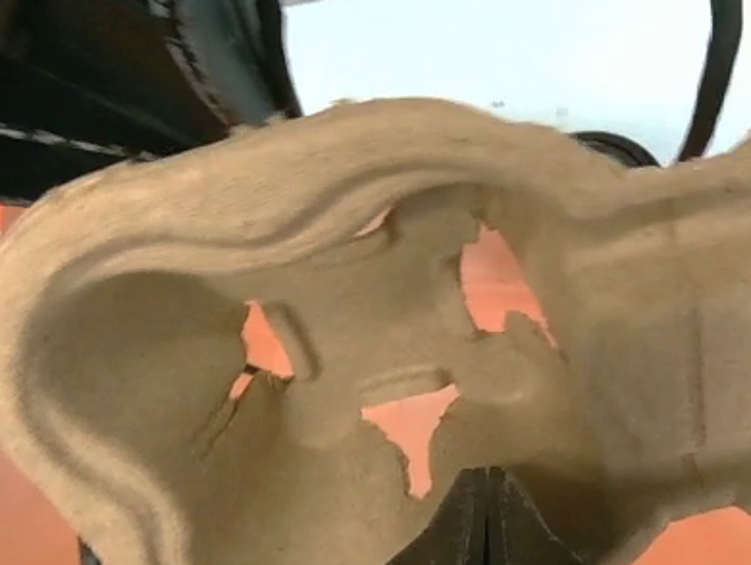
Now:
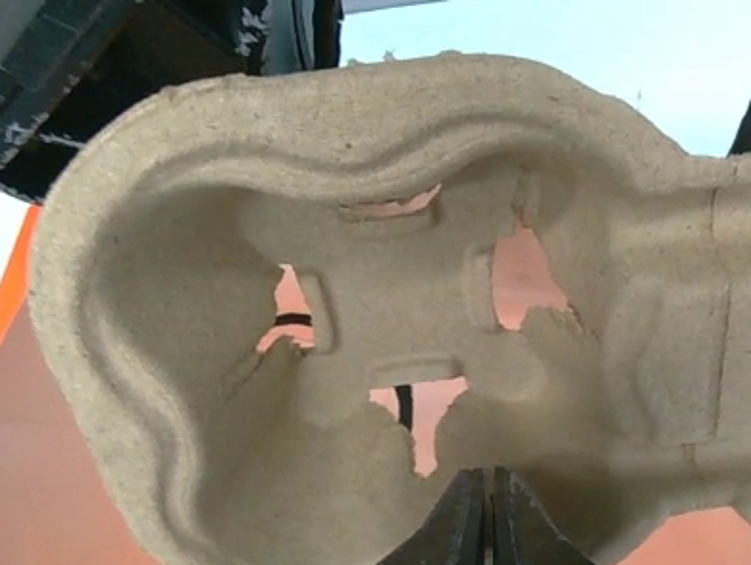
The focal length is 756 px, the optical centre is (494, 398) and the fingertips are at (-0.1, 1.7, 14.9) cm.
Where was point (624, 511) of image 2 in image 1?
[622, 522]
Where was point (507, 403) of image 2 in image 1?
[501, 406]
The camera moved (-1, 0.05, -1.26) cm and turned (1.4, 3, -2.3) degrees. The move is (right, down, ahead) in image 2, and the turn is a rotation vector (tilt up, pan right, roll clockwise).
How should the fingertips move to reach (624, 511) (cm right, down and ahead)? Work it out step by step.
In image 1: (622, 522)
Lens distortion: small
Corrected for the turn = (622, 522) rotated by (-1.4, -3, 2.3) degrees = (577, 544)
Parallax in x = 577 − 624 = -47 px
Pixels from centre = 577 − 494 = 83 px
Depth = (focal length × move right − pixels from centre × move ahead) / parallax = (756 × (-1) − 83 × (-1.26)) / (-47) = (-756 − (-104.58)) / (-47) = -651.42 / (-47) = 13.9 cm
Right of the camera = (x − centre x) × depth / focal length = (624 − 494) × 13.9 / 756 = 2.4 cm
Down from the camera = (y − centre y) × depth / focal length = (511 − 398) × 13.9 / 756 = 2.1 cm
From the fingertips = (right, down, depth) − fingertips = (2.4, 2.1, 13.9) − (-0.1, 1.7, 14.9) = (2.5, 0.4, -1.0) cm
Is that point where the fingertips would close? maybe
